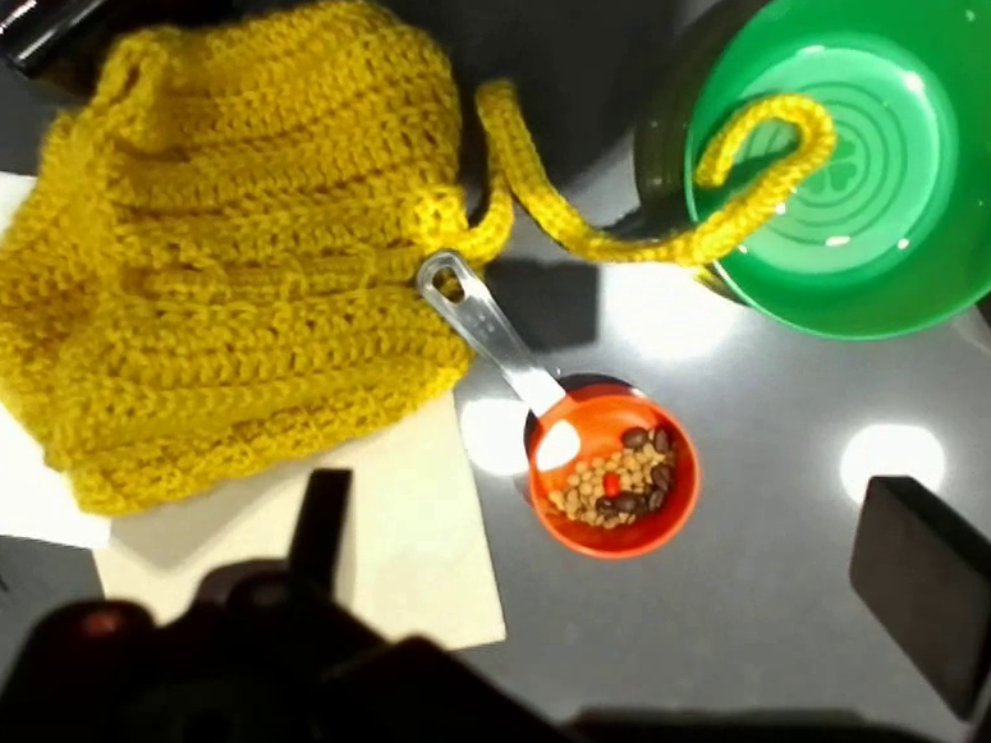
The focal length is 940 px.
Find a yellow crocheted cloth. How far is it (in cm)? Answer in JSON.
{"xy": [201, 333], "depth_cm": 30.4}
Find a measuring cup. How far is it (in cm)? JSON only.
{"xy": [587, 416], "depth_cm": 36.9}
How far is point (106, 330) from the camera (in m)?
0.295
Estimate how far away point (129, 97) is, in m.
0.284
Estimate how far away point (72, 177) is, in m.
0.296
